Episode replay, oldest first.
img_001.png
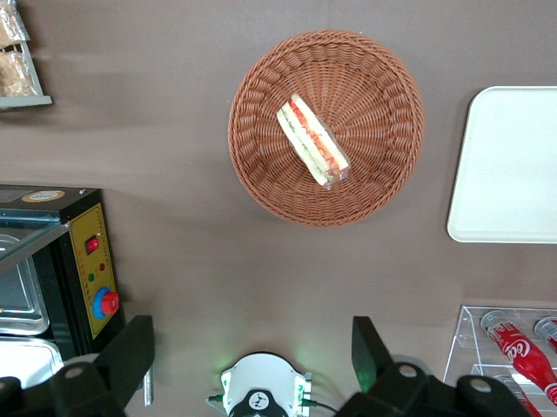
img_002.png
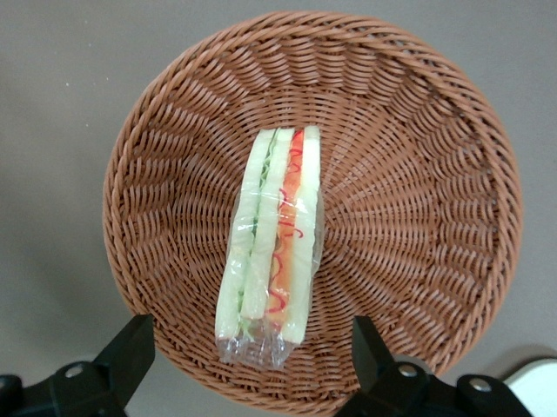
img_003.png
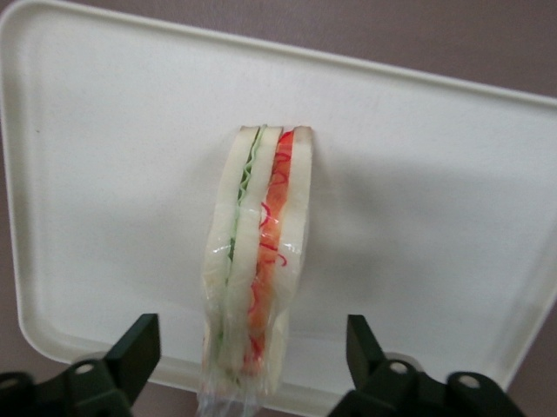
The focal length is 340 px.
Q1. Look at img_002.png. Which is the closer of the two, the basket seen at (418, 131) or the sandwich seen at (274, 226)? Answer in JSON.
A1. {"value": "sandwich"}

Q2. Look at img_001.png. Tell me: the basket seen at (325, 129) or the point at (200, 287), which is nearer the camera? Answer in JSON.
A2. {"value": "basket seen at (325, 129)"}

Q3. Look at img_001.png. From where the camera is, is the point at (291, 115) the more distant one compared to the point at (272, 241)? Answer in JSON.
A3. {"value": false}

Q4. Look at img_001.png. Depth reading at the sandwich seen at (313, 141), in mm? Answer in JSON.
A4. {"value_mm": 472}

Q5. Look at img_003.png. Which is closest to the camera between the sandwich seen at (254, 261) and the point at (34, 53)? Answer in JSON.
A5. {"value": "sandwich seen at (254, 261)"}

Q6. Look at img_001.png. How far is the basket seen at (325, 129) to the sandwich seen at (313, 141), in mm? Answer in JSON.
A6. {"value_mm": 25}

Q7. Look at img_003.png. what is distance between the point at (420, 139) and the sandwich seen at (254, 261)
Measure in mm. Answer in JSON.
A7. {"value_mm": 130}

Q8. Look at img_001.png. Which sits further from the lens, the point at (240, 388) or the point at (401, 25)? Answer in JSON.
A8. {"value": "point at (240, 388)"}

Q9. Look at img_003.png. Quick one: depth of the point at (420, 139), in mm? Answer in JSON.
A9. {"value_mm": 206}

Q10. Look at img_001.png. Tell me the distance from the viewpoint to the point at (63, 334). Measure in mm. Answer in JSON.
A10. {"value_mm": 576}

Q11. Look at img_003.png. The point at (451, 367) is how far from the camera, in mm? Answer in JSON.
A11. {"value_mm": 255}

